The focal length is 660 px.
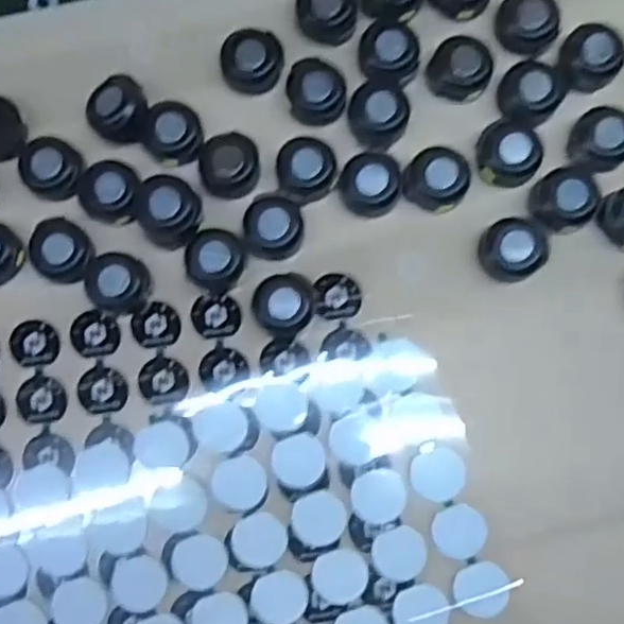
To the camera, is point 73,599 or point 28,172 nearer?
point 73,599

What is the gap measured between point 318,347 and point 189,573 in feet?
0.397

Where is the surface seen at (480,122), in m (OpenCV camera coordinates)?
(0.080, -0.090, 0.336)

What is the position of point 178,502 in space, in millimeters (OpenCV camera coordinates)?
(-62, 89, 296)

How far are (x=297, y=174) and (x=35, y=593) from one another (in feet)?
0.755

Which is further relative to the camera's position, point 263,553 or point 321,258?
point 321,258

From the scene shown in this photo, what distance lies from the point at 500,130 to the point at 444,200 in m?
0.044

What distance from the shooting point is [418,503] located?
299 millimetres

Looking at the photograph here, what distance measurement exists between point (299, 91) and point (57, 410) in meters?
0.191

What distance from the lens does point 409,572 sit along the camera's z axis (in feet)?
0.957

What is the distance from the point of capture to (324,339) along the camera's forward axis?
1.035ft

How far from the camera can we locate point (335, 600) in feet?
0.948

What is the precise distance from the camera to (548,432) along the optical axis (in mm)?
333

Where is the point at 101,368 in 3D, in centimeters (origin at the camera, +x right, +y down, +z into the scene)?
(-10.1, 2.8, 30.9)

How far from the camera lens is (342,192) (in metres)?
0.328

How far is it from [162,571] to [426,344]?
0.533ft

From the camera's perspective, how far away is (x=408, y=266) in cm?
32.4

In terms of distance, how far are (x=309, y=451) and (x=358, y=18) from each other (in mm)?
214

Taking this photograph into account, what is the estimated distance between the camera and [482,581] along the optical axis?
0.291 metres

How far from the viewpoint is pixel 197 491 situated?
297 millimetres

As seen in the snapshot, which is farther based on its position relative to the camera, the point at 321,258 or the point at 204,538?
the point at 321,258
